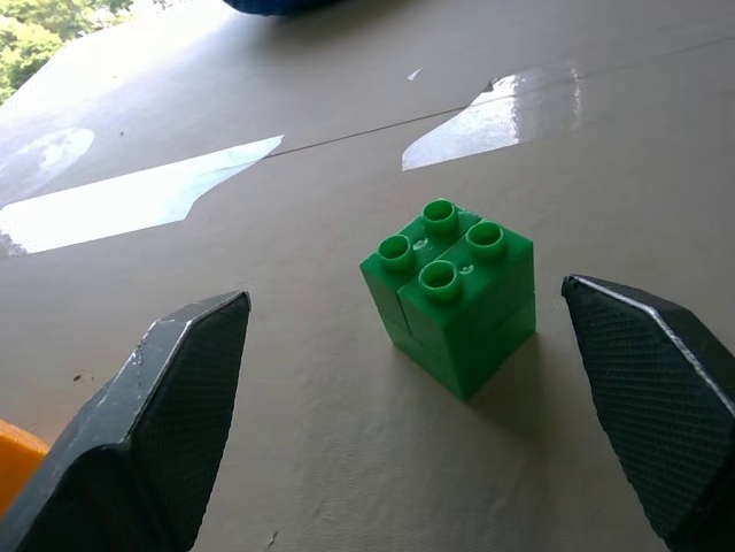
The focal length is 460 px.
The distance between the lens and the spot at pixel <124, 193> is 31 centimetres.
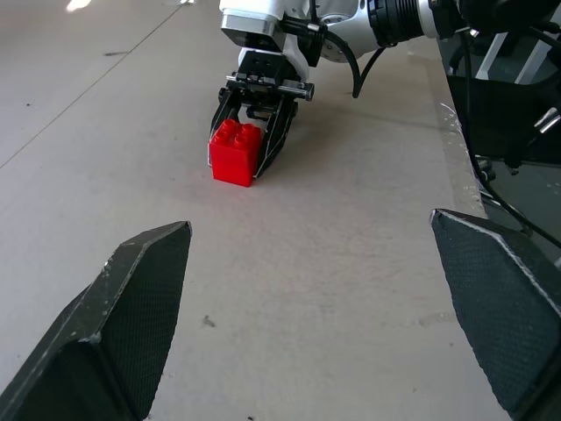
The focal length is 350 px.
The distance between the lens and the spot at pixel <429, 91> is 39 centimetres.
